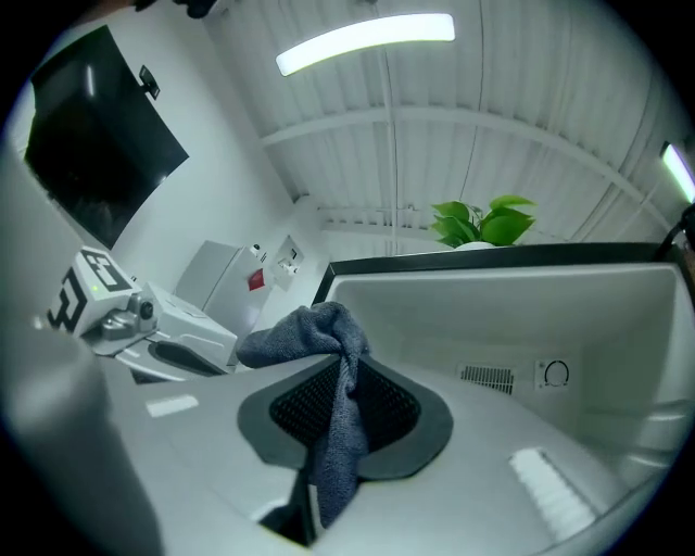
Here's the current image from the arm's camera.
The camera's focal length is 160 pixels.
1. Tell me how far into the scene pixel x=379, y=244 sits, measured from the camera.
around 9.4 feet
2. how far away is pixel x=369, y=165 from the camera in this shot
around 5.5 feet
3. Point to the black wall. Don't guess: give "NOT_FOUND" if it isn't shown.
NOT_FOUND
